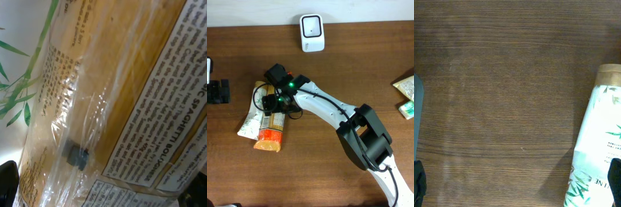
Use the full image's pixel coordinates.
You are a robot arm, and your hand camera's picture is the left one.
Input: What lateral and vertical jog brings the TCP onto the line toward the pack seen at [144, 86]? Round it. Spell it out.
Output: right: one centimetre; up: five centimetres
